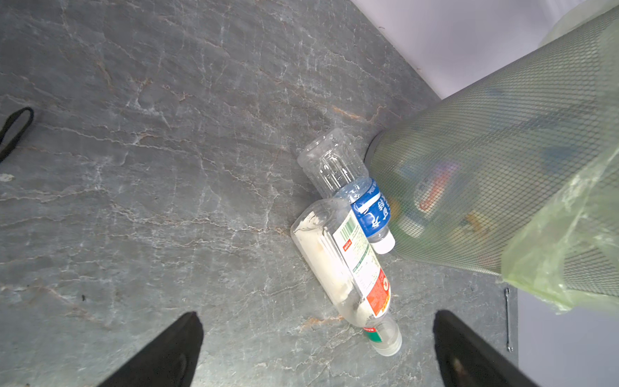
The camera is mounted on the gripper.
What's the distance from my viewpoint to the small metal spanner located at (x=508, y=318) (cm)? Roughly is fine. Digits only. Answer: 58
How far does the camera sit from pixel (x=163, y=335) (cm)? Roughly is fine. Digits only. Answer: 8
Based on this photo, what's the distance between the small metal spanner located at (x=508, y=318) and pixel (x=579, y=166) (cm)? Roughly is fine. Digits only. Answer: 60
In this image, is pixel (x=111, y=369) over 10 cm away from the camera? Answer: yes
